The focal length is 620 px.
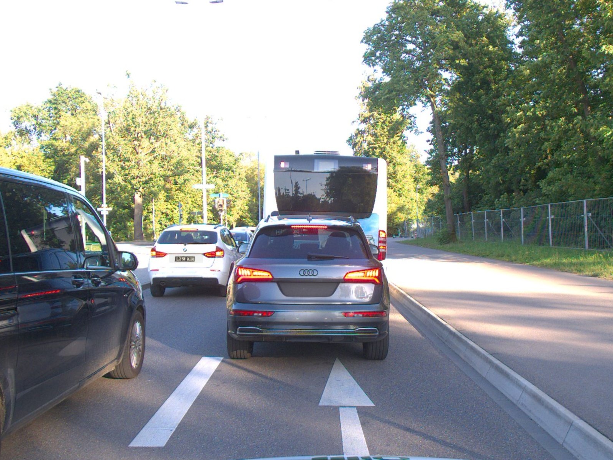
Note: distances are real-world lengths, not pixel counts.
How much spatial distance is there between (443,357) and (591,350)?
1.64m

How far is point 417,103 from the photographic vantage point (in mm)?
45059

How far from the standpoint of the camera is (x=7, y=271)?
11.7 ft

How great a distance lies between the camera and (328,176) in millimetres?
12360

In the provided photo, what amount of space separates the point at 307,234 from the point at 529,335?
3104 millimetres

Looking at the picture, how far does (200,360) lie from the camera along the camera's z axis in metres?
7.16

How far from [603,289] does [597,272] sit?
3391 mm

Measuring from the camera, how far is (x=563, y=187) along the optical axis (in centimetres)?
2496

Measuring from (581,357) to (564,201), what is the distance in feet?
78.6

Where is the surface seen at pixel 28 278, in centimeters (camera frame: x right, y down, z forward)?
(-174, 29, 394)

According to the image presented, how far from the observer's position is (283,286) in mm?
6584

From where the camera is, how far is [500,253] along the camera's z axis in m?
24.0

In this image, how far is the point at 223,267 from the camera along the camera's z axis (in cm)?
1316

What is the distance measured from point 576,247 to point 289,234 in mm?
17836

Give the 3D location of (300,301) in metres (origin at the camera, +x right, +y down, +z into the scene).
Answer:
(-0.06, 0.73, 6.56)

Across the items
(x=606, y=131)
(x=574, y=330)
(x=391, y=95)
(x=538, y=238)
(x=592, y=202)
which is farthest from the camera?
(x=391, y=95)

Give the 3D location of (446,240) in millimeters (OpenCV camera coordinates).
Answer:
(8845, 625, 38670)

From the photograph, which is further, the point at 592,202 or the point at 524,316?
the point at 592,202

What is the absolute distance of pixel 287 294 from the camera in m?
6.54

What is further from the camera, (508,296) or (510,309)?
(508,296)

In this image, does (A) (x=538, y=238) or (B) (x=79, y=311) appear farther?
(A) (x=538, y=238)

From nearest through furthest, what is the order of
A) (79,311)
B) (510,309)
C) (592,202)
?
(79,311) < (510,309) < (592,202)

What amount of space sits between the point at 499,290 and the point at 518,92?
23602mm
